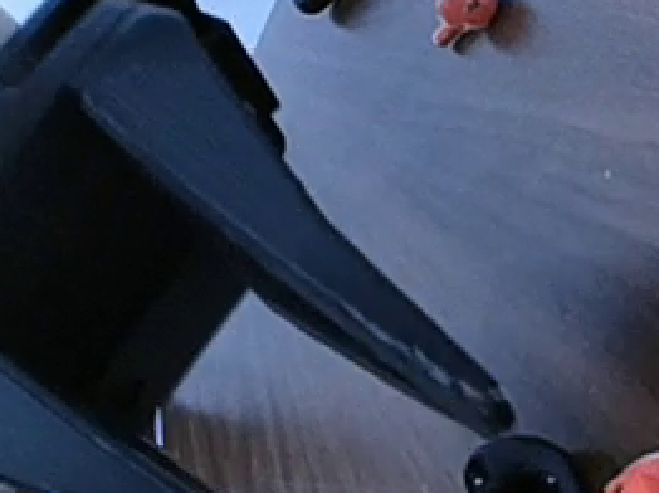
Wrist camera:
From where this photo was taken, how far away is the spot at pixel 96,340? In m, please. 0.148 meters
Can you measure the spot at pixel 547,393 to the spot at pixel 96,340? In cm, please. 8.2 centimeters
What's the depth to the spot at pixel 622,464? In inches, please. 4.9 inches
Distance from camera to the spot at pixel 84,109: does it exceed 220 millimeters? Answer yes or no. no
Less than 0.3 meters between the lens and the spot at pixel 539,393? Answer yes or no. yes
